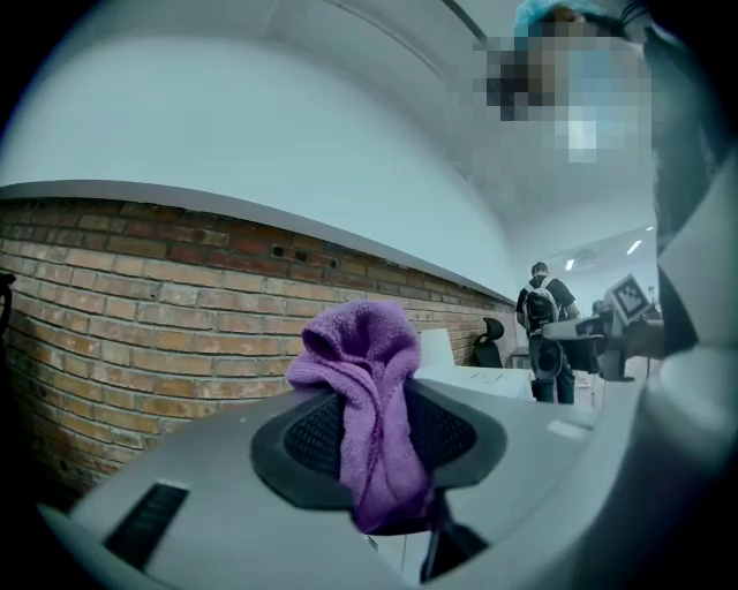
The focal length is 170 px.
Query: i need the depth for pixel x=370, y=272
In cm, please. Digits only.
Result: 71.8
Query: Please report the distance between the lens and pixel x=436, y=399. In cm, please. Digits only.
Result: 8.0
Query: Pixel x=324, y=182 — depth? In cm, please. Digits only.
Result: 49.5
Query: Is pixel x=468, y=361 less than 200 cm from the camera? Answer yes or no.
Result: Yes
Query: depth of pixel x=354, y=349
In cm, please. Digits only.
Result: 10.0
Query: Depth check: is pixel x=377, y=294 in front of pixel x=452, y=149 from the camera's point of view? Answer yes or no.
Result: Yes
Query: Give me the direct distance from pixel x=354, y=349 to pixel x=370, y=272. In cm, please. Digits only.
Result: 63.1
